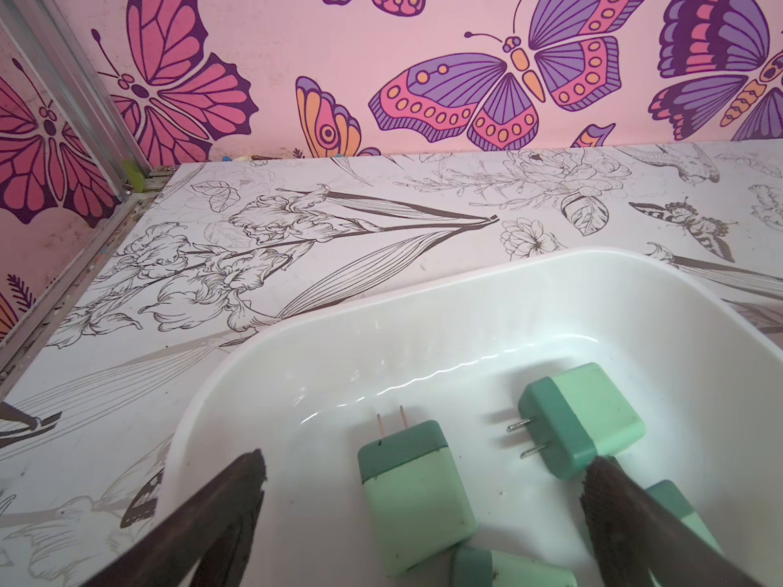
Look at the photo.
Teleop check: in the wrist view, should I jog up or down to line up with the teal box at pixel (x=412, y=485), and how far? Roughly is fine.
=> The vertical component of the teal box at pixel (x=412, y=485)'s offset from the gripper axis, in the wrist image, is 48 millimeters down.
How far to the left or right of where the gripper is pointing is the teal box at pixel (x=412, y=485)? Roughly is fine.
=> Seen from the wrist camera, the teal box at pixel (x=412, y=485) is offset from the fingertips by 5 millimeters to the left.
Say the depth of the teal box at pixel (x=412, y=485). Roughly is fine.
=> The teal box at pixel (x=412, y=485) lies at roughly 142 millimeters from the camera.
